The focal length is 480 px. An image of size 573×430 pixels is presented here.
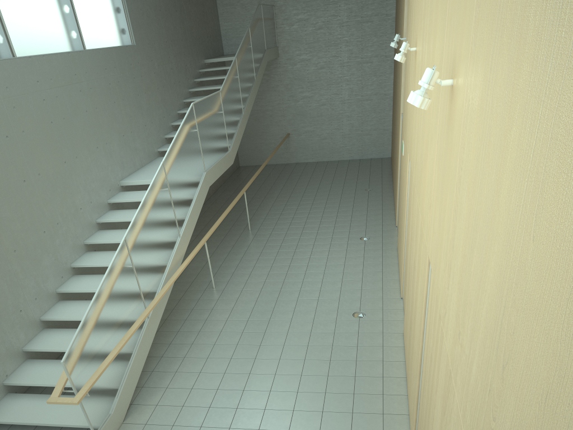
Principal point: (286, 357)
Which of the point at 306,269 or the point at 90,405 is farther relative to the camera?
the point at 306,269

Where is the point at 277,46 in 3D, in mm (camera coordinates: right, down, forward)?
(-238, -8512, 13035)

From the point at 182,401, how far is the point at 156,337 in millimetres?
1628

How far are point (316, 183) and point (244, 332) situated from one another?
7469mm

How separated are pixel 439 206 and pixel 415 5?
3.72 metres

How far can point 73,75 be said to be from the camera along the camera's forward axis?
683cm

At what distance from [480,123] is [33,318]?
5.94 m

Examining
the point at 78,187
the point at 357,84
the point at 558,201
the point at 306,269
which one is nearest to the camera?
the point at 558,201

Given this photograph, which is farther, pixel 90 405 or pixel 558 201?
pixel 90 405

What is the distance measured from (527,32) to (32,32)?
7056mm

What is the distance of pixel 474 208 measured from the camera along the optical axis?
1.80 metres

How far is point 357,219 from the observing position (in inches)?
397

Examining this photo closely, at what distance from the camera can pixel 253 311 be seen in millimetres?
7187

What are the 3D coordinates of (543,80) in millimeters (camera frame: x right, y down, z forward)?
(574, -619, 1064)

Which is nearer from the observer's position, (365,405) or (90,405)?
(90,405)

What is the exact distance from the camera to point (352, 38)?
1270 centimetres

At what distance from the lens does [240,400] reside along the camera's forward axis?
5.46 m

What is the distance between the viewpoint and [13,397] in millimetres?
5637

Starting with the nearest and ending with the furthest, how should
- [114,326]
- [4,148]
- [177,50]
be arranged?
[114,326] → [4,148] → [177,50]

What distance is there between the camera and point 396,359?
5834mm

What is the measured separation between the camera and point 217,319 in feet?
23.2

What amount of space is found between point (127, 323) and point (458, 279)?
4.20 m

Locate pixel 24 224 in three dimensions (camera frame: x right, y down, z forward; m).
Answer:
(-3.27, -1.66, 5.95)
